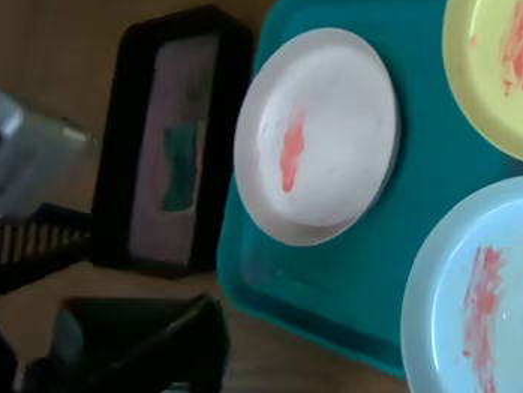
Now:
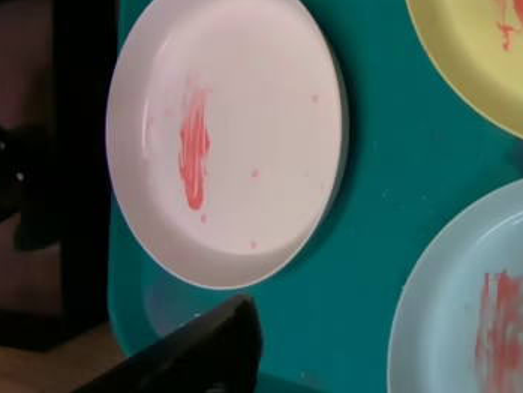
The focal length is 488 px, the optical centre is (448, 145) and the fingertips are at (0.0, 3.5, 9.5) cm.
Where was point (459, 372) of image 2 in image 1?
[451, 314]
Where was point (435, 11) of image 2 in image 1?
[462, 66]
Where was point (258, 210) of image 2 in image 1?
[329, 195]
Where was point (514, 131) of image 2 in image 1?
[504, 149]
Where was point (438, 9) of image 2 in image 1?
[464, 65]
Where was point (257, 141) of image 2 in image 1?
[335, 147]
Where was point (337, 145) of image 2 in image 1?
[389, 154]
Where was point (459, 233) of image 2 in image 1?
[461, 214]
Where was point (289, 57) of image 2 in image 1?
[365, 92]
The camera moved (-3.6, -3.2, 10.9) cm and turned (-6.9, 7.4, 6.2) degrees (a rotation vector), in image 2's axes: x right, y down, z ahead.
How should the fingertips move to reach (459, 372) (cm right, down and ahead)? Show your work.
Match in image 1: (451, 314)
Lens distortion: small
With the camera's turn undone = (451, 314) rotated by (6.9, -7.4, -6.2) degrees = (403, 253)
Disparity in y = 253 - 372 = -119 px
Pixels from centre = 253 - 145 = 108 px
Depth = (focal length × move down - pixels from centre × move ahead) / disparity = (488 × (-3.2) - 108 × 10.9) / (-119) = (-1561.6 - 1177.2) / (-119) = -2738.8 / (-119) = 23.0 cm
Right of the camera = (x - centre x) × depth / focal length = (459 - 448) × 23.0 / 488 = 0.5 cm
Down from the camera = (y - centre y) × depth / focal length = (372 - 145) × 23.0 / 488 = 10.7 cm
From the fingertips = (right, down, depth) - fingertips = (0.5, 10.7, 23.0) - (0.0, 3.5, 9.5) = (0.5, 7.2, 13.5) cm
Between the fingers? no
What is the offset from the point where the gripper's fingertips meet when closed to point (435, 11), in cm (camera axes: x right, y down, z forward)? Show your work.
Match in image 1: (462, 66)
Lens distortion: small
With the camera's turn undone = (462, 66) rotated by (6.9, -7.4, -6.2) degrees = (386, 6)
Disparity in x = 386 - 435 = -49 px
Pixels from centre = 386 - 448 = -62 px
Depth = (focal length × move right - pixels from centre × move ahead) / disparity = (488 × (-3.6) - (-62) × 10.9) / (-49) = (-1756.8 - (-675.8)) / (-49) = -1081 / (-49) = 22.1 cm
Right of the camera = (x - centre x) × depth / focal length = (435 - 448) × 22.1 / 488 = -0.6 cm
Down from the camera = (y - centre y) × depth / focal length = (11 - 145) × 22.1 / 488 = -6.1 cm
From the fingertips = (right, down, depth) - fingertips = (-0.6, -6.1, 22.1) - (0.0, 3.5, 9.5) = (-0.6, -9.6, 12.6) cm
Between the fingers? no
